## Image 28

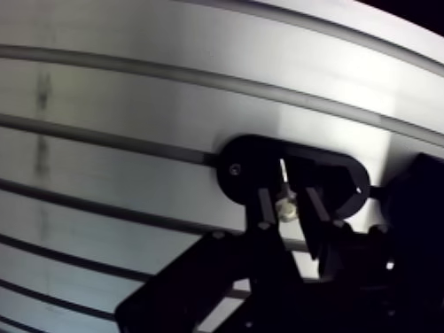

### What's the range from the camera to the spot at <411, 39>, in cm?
It's about 19.5 cm away.

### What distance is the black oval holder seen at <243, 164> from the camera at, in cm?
Maybe 20.7 cm.

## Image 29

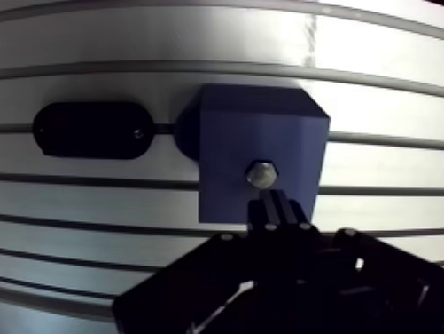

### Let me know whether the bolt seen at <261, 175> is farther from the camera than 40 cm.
no

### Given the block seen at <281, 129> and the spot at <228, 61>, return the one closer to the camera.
The closer one is the block seen at <281, 129>.

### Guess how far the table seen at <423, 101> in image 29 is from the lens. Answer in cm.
I'd say 25.1 cm.

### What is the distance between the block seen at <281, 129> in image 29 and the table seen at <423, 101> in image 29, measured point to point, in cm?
Just about 15.6 cm.

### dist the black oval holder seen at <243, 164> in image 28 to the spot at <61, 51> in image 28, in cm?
About 14.3 cm apart.

